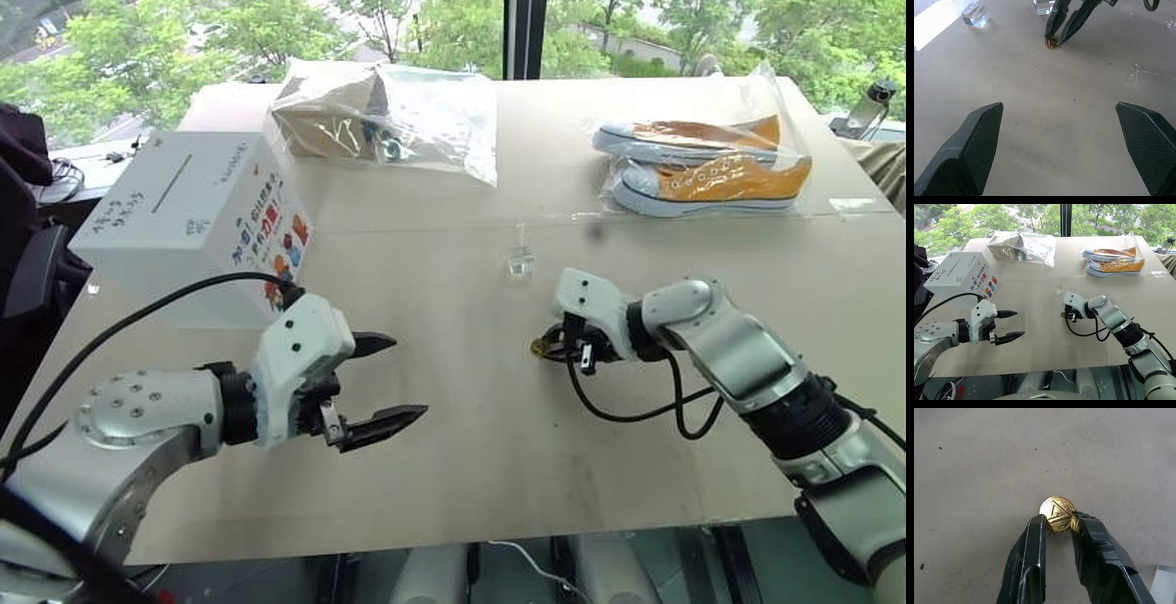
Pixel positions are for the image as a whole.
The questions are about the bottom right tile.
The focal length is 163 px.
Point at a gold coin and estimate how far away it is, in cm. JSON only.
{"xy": [1056, 512], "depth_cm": 10.5}
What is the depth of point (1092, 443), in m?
0.136
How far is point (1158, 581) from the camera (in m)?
0.095
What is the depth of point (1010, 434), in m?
0.137
